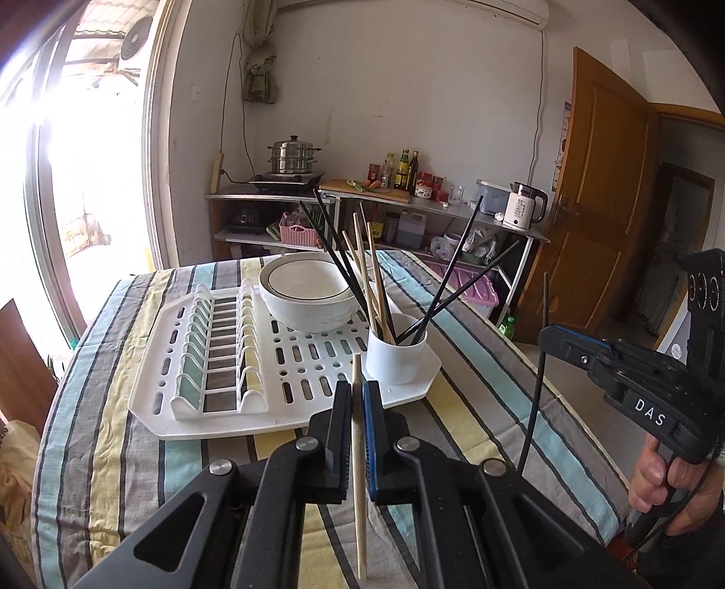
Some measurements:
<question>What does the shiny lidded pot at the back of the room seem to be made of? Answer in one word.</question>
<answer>Metal</answer>
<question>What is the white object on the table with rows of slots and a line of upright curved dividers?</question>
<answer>It is a dish drying rack.</answer>
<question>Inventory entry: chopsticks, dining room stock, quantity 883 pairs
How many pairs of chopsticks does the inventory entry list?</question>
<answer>The entry lists 883 pairs of chopsticks.</answer>
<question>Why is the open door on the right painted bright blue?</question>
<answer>It's brown, not blue.</answer>
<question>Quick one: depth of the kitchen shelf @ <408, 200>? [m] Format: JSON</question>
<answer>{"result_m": 1.21}</answer>
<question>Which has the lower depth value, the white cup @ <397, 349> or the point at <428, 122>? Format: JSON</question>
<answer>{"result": "white cup @ <397, 349>"}</answer>
